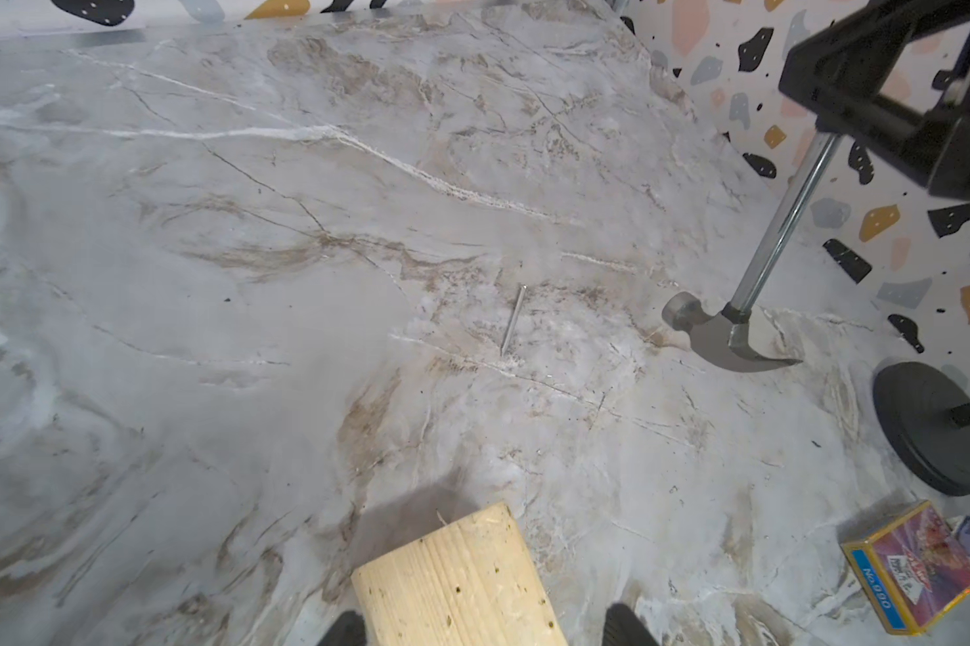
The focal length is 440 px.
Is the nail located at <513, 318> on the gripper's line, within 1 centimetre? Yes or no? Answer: no
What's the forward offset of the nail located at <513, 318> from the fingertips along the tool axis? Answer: 24.3 centimetres
